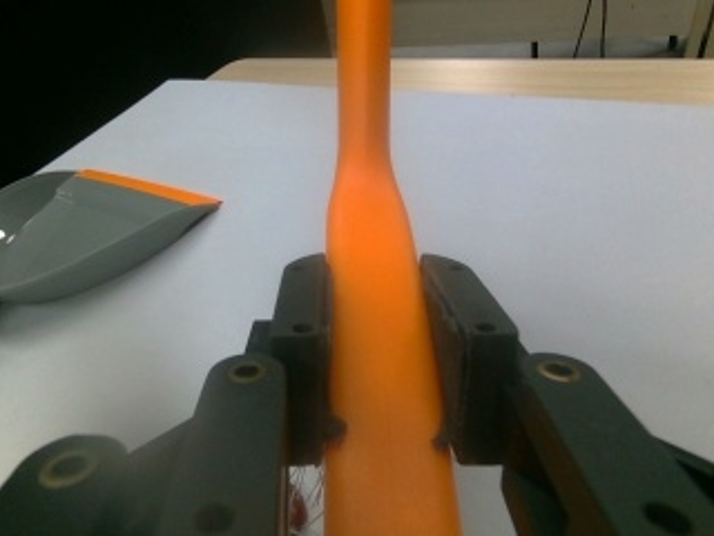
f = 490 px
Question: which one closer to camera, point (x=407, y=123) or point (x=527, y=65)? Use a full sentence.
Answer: In this photo, of point (x=407, y=123) and point (x=527, y=65), the one closer to the camera is point (x=407, y=123).

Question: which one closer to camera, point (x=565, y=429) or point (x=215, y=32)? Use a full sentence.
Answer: In this photo, of point (x=565, y=429) and point (x=215, y=32), the one closer to the camera is point (x=565, y=429).

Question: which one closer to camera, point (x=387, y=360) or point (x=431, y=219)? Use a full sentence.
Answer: In this photo, of point (x=387, y=360) and point (x=431, y=219), the one closer to the camera is point (x=387, y=360).

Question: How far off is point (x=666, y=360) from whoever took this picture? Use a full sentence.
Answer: From the viewpoint of this photo, point (x=666, y=360) is 18.4cm away.

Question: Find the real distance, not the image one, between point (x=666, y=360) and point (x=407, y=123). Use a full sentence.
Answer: Measured point to point, point (x=666, y=360) and point (x=407, y=123) are 22.9cm apart.

